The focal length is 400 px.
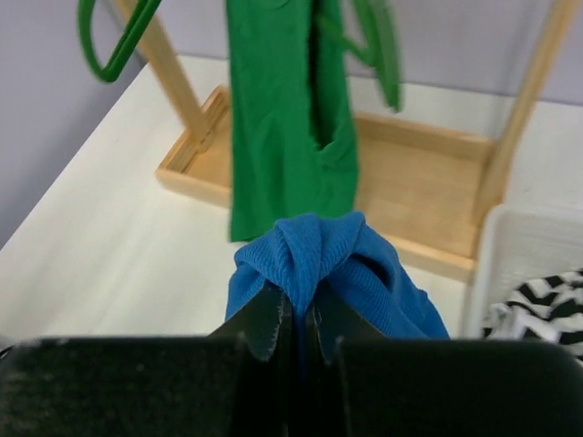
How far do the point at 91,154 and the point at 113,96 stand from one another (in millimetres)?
186

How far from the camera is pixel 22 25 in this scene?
29.36 inches

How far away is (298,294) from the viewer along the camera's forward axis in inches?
4.13

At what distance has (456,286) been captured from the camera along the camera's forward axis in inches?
22.71

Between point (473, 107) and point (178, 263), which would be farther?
point (473, 107)

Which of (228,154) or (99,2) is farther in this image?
(99,2)

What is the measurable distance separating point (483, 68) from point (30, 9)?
842 mm

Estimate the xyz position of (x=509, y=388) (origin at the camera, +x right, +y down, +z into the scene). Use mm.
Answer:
(18, 14, 31)

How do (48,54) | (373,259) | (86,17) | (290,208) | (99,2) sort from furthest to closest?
(99,2) → (48,54) → (290,208) → (86,17) → (373,259)

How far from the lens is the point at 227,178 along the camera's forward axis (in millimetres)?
759

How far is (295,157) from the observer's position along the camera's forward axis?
55.3cm

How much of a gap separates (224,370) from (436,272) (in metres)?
0.59

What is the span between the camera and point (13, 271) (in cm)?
74.6

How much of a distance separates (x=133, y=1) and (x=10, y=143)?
432 mm

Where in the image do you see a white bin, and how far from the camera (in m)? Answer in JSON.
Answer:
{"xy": [545, 243], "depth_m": 0.522}

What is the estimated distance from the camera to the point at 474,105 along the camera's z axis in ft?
2.45

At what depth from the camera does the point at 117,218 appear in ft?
2.51

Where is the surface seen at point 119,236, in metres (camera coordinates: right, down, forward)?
(-0.314, 0.034, 0.740)
